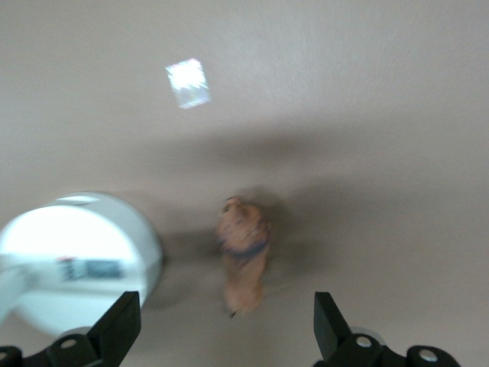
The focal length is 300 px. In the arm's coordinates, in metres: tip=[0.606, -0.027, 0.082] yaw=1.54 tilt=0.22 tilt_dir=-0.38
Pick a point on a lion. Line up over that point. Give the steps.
Lion: at (243, 256)
Where the gripper would land: (234, 270)
Gap right in the picture ≈ 0.008 m
Gap up in the picture ≈ 0.016 m
Picture right, in the arm's axes = (cos(yaw), sin(yaw)) = (cos(1.54), sin(1.54)) = (0.031, 1.000)
Picture up, in the arm's axes = (-sin(yaw), cos(yaw)) = (-1.000, 0.031)
Move = gap right · picture right + gap up · picture up = 0.008 · (0.031, 1.000) + 0.016 · (-1.000, 0.031) = (-0.016, 0.008) m
Goal = tip + move = (0.606, -0.027) + (-0.016, 0.008) = (0.590, -0.019) m
Length of the move = √((-0.016)² + 0.008²) = 0.018 m
Lined up before the move (within 0.02 m)? 0.018 < 0.02, so yes
